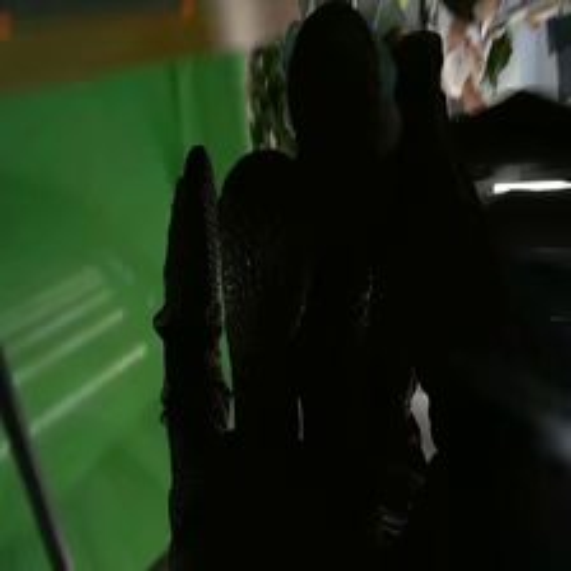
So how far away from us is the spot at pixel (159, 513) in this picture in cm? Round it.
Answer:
Depth: 128 cm.
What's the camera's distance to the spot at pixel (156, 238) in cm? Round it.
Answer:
That's 121 cm.
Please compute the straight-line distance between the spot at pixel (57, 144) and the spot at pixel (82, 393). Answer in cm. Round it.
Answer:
Approximately 52 cm.
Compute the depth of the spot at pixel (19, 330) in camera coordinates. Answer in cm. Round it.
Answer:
It's about 97 cm away.
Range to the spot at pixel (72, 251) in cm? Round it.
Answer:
About 104 cm.
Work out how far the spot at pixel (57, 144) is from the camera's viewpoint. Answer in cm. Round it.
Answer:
Looks like 100 cm.
